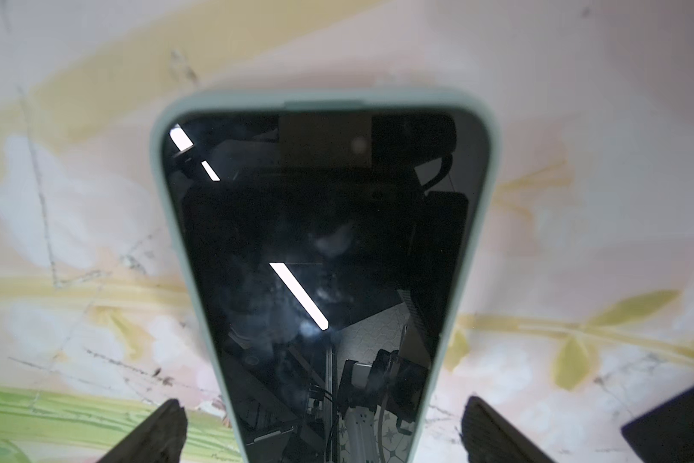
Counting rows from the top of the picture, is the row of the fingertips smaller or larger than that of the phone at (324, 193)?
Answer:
The row number is larger for the fingertips.
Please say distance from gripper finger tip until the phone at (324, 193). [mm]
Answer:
68 mm in a straight line.
